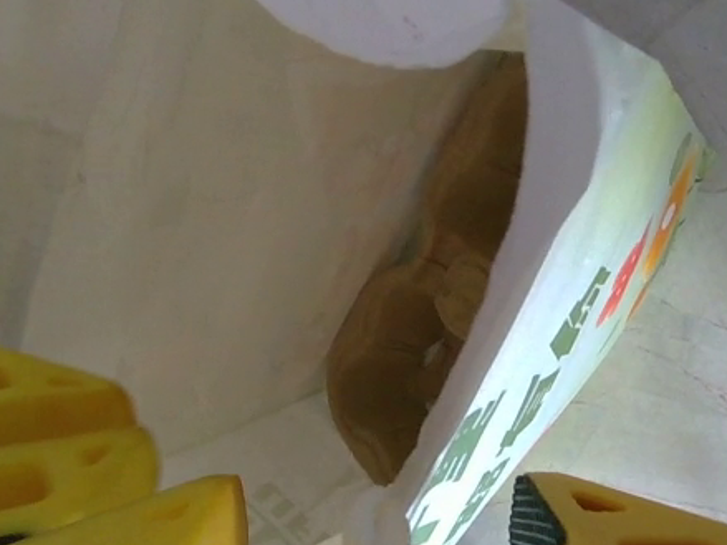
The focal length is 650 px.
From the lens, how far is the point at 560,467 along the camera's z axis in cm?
32.1

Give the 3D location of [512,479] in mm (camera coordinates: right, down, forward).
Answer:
(76, 106, 334)

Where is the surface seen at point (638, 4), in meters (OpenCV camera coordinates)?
(0.122, -0.119, 0.285)

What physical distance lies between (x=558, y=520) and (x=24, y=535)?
77mm

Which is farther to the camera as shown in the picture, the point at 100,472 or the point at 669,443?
the point at 669,443

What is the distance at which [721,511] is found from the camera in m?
0.284

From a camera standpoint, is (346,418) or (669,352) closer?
(669,352)

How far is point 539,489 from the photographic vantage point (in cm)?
8.2

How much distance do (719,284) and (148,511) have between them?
0.269m

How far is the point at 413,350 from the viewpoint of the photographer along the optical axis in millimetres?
345

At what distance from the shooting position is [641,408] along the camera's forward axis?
0.978ft

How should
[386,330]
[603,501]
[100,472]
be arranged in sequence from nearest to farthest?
[603,501] < [100,472] < [386,330]

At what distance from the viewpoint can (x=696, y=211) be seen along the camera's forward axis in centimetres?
28.0

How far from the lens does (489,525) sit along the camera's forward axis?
344 mm

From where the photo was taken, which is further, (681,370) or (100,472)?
(681,370)

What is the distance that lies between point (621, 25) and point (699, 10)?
0.032 meters

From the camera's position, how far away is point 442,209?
29.8 cm

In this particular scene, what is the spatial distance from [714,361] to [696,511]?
0.069 meters

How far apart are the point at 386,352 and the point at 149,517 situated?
0.265 m

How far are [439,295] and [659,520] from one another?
230 mm

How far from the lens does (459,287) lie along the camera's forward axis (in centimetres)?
28.8

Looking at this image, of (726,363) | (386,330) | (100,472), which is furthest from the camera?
(386,330)

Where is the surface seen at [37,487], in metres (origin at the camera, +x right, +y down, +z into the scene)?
(-0.054, 0.035, 0.108)
